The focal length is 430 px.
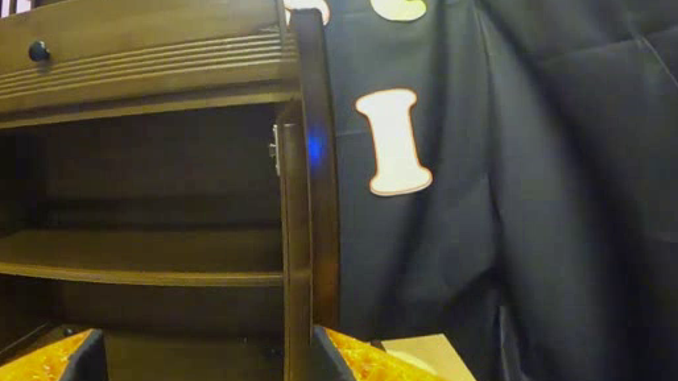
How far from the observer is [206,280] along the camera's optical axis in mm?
451

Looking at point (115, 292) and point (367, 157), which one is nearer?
point (115, 292)

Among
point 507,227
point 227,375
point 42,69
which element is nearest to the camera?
point 42,69

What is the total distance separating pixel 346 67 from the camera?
1087 mm

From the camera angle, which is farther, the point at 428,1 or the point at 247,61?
the point at 428,1

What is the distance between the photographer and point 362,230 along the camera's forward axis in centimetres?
108.4

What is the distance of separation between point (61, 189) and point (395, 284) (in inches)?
33.49

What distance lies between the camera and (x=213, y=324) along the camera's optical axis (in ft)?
2.66

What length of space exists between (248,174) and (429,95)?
0.59m

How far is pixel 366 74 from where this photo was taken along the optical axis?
1092mm

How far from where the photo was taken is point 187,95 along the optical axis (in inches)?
15.70

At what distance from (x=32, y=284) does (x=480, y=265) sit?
108.2 centimetres

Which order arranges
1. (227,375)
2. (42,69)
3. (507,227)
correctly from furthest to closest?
(507,227) > (227,375) > (42,69)

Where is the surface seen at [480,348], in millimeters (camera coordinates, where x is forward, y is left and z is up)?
(1081, -428, -495)

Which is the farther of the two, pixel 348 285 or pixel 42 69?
pixel 348 285

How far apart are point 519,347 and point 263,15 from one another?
3.352 ft

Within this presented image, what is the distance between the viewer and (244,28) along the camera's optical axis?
39.3 centimetres

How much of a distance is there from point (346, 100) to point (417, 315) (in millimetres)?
671

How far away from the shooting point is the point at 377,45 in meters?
1.10

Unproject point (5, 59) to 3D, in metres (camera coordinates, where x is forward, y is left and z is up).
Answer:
(0.367, 0.389, 0.179)

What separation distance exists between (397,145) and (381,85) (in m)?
0.18

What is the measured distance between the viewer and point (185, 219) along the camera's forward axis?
76.3 centimetres

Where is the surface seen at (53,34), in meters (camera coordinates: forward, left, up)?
(0.371, 0.317, 0.205)
